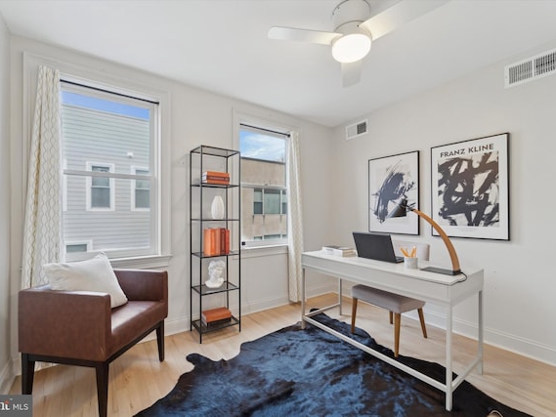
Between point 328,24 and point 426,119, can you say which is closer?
point 328,24

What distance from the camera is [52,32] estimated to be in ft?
6.50

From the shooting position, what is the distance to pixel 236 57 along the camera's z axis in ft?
7.51

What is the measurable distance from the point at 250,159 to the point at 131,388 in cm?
254

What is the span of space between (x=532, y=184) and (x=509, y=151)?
0.33 meters

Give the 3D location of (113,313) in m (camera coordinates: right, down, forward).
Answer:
(-1.17, 0.75, 1.86)

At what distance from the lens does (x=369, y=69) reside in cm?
250

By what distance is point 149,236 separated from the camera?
8.72 ft

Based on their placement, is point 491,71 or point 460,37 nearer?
point 460,37

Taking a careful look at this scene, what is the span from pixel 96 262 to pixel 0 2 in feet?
6.00

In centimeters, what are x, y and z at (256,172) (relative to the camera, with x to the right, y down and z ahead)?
(-28, -48, 343)

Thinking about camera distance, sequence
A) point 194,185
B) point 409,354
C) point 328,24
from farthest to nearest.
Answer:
point 194,185, point 409,354, point 328,24

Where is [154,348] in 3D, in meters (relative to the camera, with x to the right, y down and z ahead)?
(-1.13, 1.29, 2.40)

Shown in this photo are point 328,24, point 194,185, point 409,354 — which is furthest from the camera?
point 194,185

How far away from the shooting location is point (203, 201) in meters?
2.89

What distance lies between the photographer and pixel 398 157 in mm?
3183

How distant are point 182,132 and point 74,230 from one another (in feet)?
4.45

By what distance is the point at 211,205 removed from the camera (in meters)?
2.88

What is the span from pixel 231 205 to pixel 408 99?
246cm

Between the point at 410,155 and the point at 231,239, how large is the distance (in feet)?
7.62

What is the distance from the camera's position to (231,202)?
3089 mm

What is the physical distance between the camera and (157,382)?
190cm

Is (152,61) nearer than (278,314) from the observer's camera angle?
Yes
